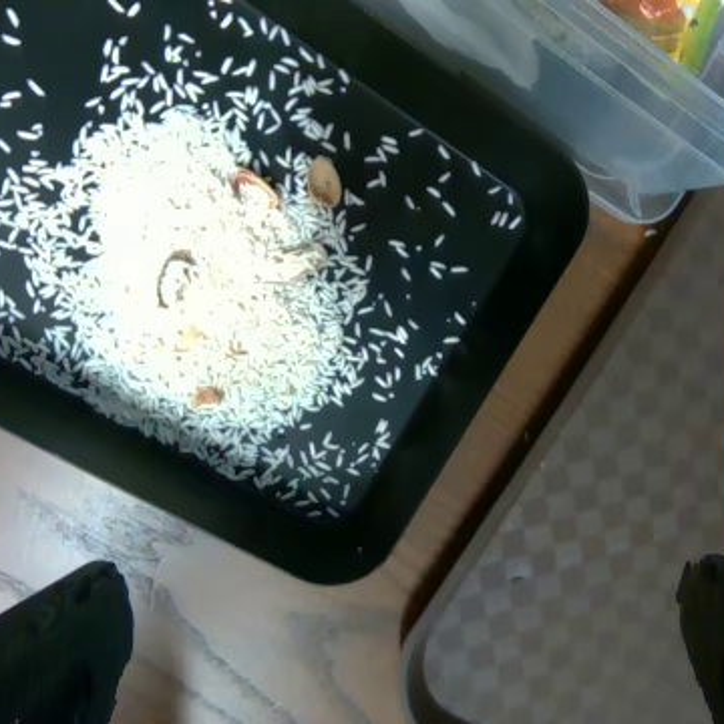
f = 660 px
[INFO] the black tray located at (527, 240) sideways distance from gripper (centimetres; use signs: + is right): +5.5
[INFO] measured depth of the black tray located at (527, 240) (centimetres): 27.9
